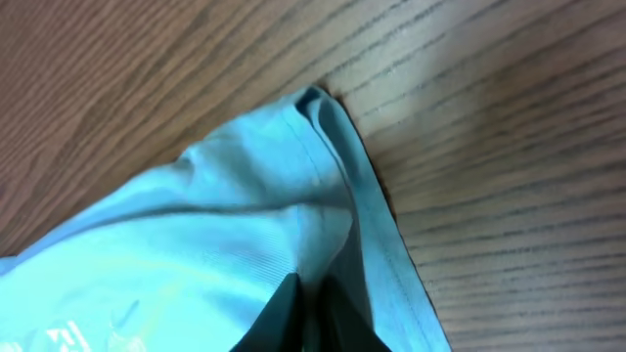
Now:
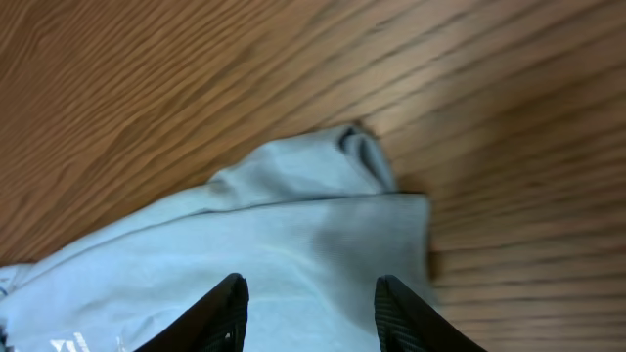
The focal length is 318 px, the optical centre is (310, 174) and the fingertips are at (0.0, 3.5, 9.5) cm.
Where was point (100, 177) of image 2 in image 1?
[71, 162]
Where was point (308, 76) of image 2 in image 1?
[265, 38]
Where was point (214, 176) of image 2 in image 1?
[182, 154]
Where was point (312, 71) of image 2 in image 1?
[269, 32]
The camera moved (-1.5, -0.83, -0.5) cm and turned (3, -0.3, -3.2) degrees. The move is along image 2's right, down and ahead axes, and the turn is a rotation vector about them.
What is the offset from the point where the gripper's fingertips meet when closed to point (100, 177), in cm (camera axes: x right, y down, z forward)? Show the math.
In image 1: (71, 162)
Lens distortion: small
Without the rotation = (71, 162) rotated by (-3, 0.3, 3.2) degrees = (75, 165)
Shift in x = 75 − 100 = -25 px
Pixels from centre = 75 − 310 = -235 px
Depth = (focal length × move right − pixels from centre × move ahead) / shift = (318 × (-1.5) − (-235) × (-0.5)) / (-25) = (-477 − 117.5) / (-25) = -594.5 / (-25) = 23.8 cm
Right of the camera ≈ -15.9 cm
Down from the camera ≈ 0.2 cm
Offset = (right, down, depth) − fingertips = (-15.9, 0.2, 23.8) − (0.0, 3.5, 9.5) = (-15.9, -3.3, 14.3) cm
If I closed now, would that point be between the fingertips? no
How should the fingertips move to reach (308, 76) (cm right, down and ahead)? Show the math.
In image 1: (265, 38)
Lens distortion: small
Without the rotation = (265, 38) rotated by (-3, 0.3, 3.2) degrees = (275, 55)
Shift in x = 275 − 308 = -33 px
Pixels from centre = 275 − 310 = -35 px
Depth = (focal length × move right − pixels from centre × move ahead) / shift = (318 × (-1.5) − (-35) × (-0.5)) / (-33) = (-477 − 17.5) / (-33) = -494.5 / (-33) = 15.0 cm
Right of the camera = (x − centre x) × depth / focal length = (308 − 310) × 15.0 / 318 = -0.1 cm
Down from the camera = (y − centre y) × depth / focal length = (76 − 174) × 15.0 / 318 = -4.6 cm
Offset = (right, down, depth) − fingertips = (-0.1, -4.6, 15.0) − (0.0, 3.5, 9.5) = (-0.1, -8.1, 5.5) cm
If I closed now, would that point be between the fingertips? no
